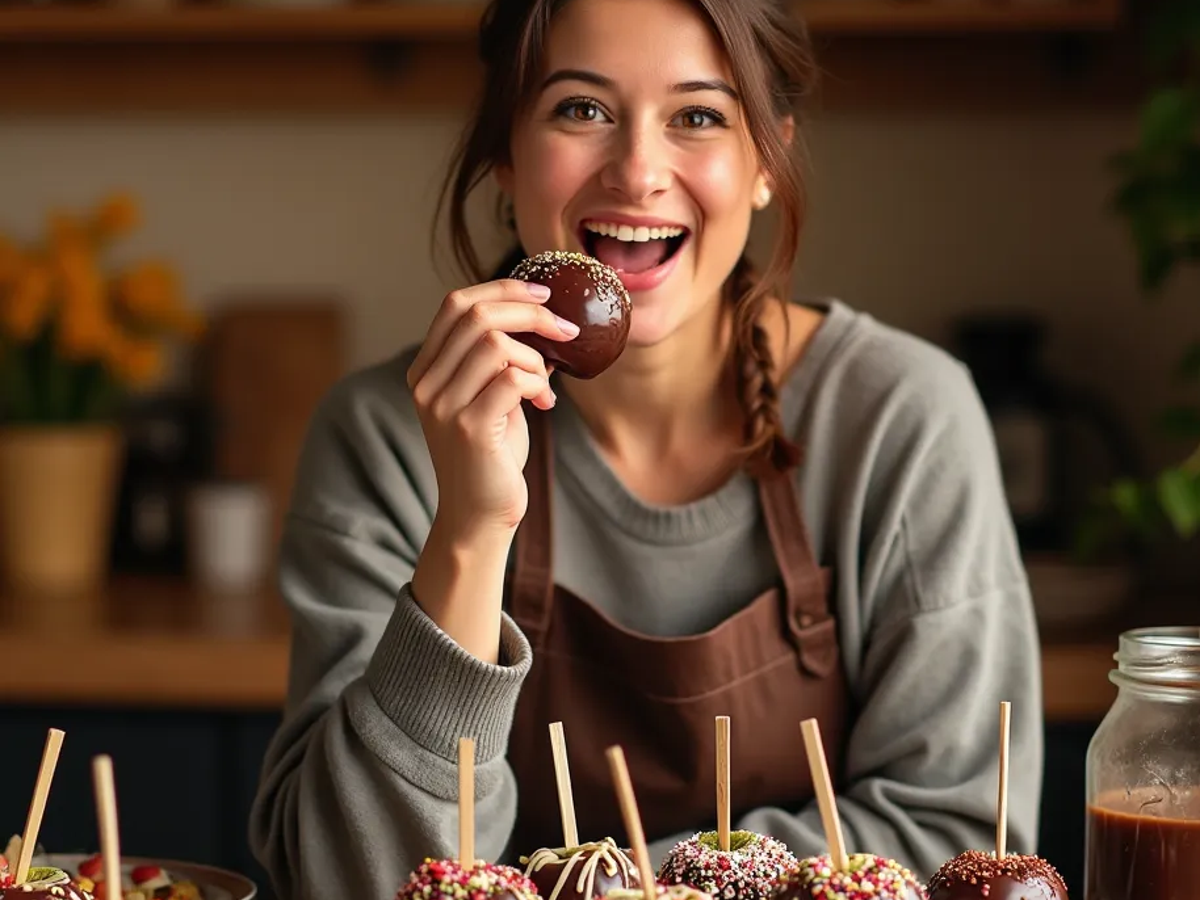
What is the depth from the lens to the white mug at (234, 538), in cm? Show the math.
Edges: (229, 482), (229, 594)
Actual span across the view ≈ 9.6 cm
Span in the image = 594 - 482 = 112 px
Focal length ≈ 3900 px
Distance = focal length * actual span / span in the image = 3900 * 9.6 / 112 = 334.3 cm
